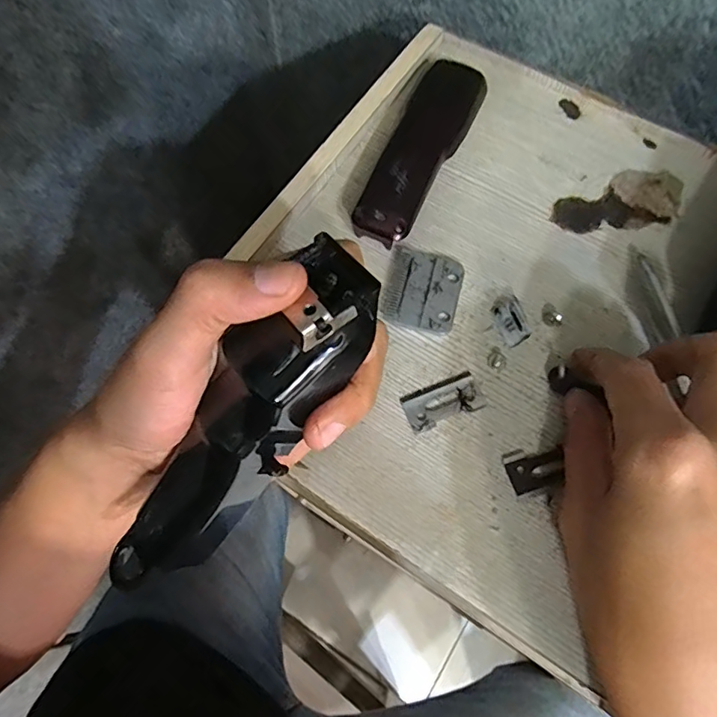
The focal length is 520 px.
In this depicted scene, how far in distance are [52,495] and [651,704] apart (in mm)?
263

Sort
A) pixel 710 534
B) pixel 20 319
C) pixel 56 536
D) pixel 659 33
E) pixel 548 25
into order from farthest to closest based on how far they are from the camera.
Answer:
pixel 20 319 > pixel 548 25 > pixel 659 33 > pixel 56 536 > pixel 710 534

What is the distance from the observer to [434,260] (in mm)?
291

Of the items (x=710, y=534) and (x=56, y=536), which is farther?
(x=56, y=536)

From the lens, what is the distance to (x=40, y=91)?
38.3 cm

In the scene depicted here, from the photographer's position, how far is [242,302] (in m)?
0.17

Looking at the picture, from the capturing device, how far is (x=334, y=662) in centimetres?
88.9

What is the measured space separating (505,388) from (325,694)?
79.6 cm

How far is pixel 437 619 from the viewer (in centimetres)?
102.0

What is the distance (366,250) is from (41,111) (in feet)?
0.94

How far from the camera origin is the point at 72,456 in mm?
237

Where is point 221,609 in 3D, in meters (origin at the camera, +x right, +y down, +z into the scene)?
(-0.140, 0.258, 0.533)

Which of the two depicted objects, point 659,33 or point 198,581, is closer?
point 659,33

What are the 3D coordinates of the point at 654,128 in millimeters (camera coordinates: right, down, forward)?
(181, -141, 318)

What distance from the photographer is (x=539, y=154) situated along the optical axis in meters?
0.32

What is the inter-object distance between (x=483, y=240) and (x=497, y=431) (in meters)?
0.11

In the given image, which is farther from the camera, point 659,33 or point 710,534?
point 659,33

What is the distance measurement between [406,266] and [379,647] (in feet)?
3.09

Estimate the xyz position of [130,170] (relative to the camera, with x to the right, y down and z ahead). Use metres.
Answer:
(-0.220, -0.181, 0.500)

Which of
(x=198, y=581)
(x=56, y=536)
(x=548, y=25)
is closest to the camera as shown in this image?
(x=56, y=536)

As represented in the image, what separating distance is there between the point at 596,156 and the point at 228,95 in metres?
0.41

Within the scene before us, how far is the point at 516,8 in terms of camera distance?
0.35 meters

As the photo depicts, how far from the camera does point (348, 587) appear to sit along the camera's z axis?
104.8 cm
